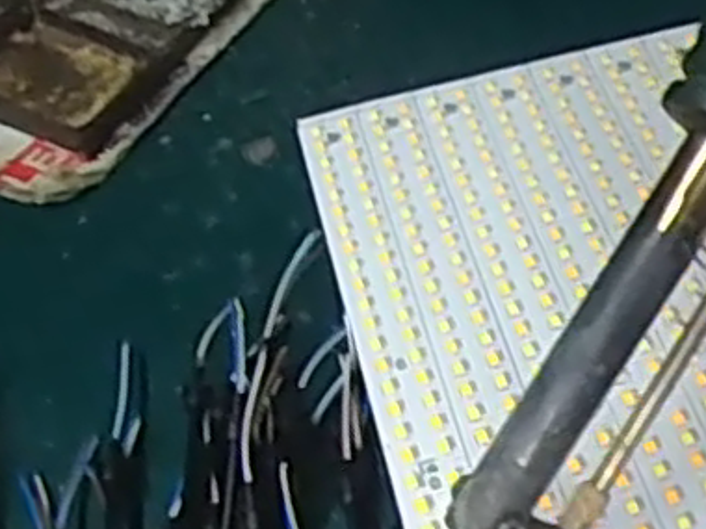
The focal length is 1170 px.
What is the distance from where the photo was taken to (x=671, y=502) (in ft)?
0.851

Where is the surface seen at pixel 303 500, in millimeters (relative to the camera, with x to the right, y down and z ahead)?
(-13, 62, 308)

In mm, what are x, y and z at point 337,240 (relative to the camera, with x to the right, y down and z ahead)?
(-4, -7, 326)

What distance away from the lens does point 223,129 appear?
408mm

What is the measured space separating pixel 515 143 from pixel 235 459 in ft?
0.396

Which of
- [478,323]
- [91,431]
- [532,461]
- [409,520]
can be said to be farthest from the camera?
[91,431]

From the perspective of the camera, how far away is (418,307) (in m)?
0.305

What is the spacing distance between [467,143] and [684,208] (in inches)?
5.50

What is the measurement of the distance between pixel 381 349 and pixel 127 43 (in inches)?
7.30

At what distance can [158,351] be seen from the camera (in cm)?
34.9

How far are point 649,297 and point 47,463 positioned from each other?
192 mm

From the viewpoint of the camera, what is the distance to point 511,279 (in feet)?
1.010

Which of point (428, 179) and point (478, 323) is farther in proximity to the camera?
point (428, 179)

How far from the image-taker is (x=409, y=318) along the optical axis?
30.4 cm

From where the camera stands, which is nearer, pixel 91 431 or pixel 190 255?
pixel 91 431

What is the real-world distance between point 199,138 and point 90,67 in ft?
0.173

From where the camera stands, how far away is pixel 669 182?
0.208 meters

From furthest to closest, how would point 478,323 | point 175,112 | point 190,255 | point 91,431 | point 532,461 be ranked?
point 175,112 > point 190,255 > point 91,431 > point 478,323 > point 532,461

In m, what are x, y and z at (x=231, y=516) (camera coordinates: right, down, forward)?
(-0.030, 0.063, 0.292)

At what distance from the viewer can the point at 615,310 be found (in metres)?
0.206

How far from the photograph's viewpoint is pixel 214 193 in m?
0.389

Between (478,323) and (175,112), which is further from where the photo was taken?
(175,112)

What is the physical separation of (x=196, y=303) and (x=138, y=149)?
0.074 metres
